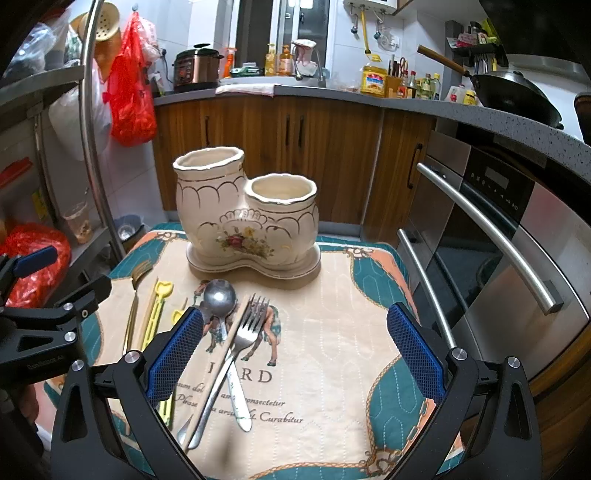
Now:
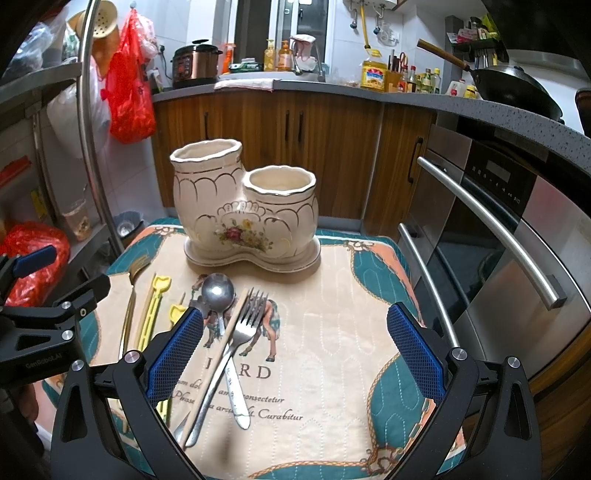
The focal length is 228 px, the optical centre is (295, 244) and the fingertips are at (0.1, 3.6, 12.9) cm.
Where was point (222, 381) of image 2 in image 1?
[225, 385]
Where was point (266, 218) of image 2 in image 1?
[268, 225]
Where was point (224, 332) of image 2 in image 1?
[226, 337]
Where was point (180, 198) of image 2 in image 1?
[183, 205]
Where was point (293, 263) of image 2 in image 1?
[293, 270]
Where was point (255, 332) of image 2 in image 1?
[256, 338]
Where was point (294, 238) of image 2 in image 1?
[295, 245]
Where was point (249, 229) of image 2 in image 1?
[251, 237]
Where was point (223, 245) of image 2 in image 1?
[225, 251]
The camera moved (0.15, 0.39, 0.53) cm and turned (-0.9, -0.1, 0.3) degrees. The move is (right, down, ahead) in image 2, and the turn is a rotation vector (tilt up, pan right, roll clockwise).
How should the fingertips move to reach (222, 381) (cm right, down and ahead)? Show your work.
Match in image 1: (225, 385)
Lens distortion: too large to triangulate
Depth ≈ 17.3 cm
Right of the camera ≈ -6.7 cm
Down from the camera ≈ 12.5 cm
From the fingertips = (right, down, depth) - fingertips = (-6.7, 12.5, 17.3) - (0.1, 3.6, 12.9) = (-6.8, 8.9, 4.4) cm
Is that point where the fingertips would close? no
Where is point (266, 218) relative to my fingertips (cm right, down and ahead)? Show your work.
Match in image 1: (268, 225)
Lens distortion: small
With the camera's turn undone = (268, 225) rotated by (0.9, 0.1, -0.3) degrees = (268, 222)
Shift in y = 222 - 218 = 4 px, too small to triangulate
Depth ≈ 23.1 cm
Right of the camera = (x - centre x) * depth / focal length = (266 - 295) * 23.1 / 228 = -2.9 cm
Down from the camera = (y - centre y) * depth / focal length = (218 - 244) * 23.1 / 228 = -2.6 cm
From the fingertips = (right, down, depth) - fingertips = (-2.9, -2.6, 23.1) - (0.1, 3.6, 12.9) = (-3.0, -6.2, 10.2) cm
Is that point where the fingertips would close? no
